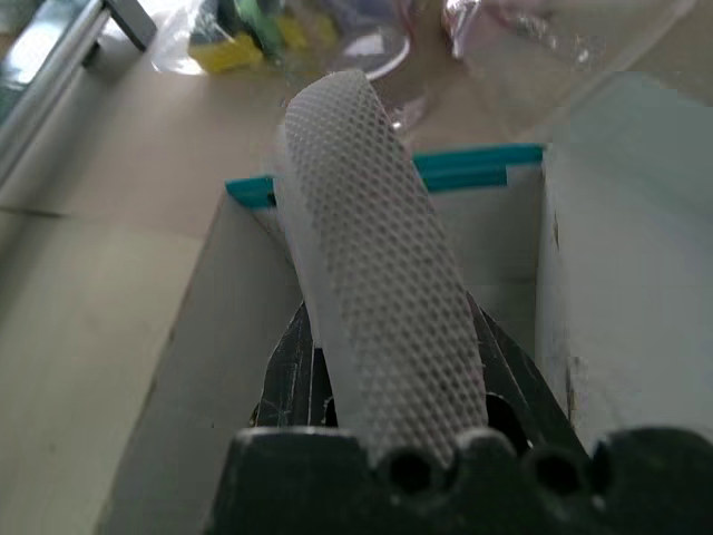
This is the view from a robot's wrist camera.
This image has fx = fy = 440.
Question: Range to the pale textured sole located at (379, 291) (cm)? Reply in plain English.
Answer: Its depth is about 6.4 centimetres.

Question: Range to pixel (397, 517) (cm)? Reply in plain English.
Answer: Its depth is about 4.9 centimetres.

Question: Range to pixel (375, 294) (cm)? Reply in plain English.
Answer: Its depth is about 6.4 centimetres.

Question: Range to pixel (486, 337) (cm)? Reply in plain English.
Answer: Its depth is about 7.3 centimetres.

Question: Range to pixel (64, 41) (cm)? Reply in plain English.
Answer: Its depth is about 42.3 centimetres.

Question: Range to pixel (345, 159) (cm)? Reply in plain English.
Answer: Its depth is about 7.1 centimetres.

